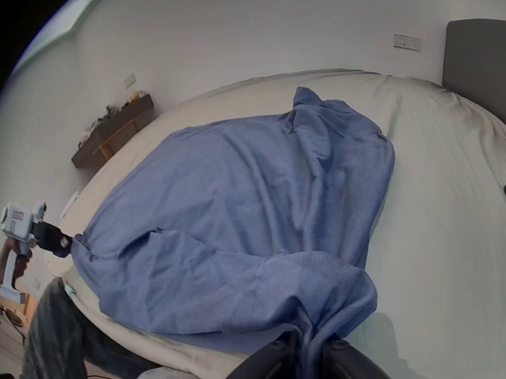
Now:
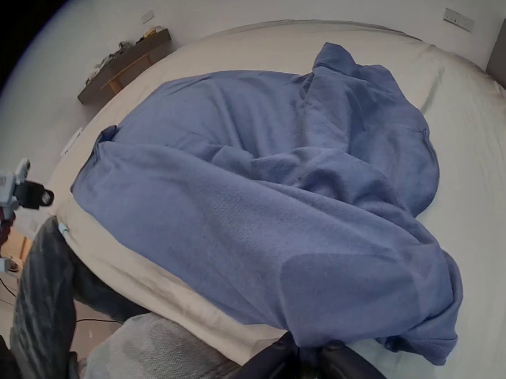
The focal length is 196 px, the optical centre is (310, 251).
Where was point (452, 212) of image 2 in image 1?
[428, 233]
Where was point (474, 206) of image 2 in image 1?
[449, 221]
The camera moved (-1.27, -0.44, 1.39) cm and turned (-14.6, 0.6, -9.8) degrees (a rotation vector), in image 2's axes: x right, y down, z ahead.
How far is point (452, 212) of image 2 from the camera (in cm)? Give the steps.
In image 1: (428, 233)
Lens distortion: too large to triangulate
Depth ≈ 14.8 cm
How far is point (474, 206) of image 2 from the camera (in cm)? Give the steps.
In image 1: (449, 221)
Lens distortion: too large to triangulate
Depth ≈ 15.0 cm
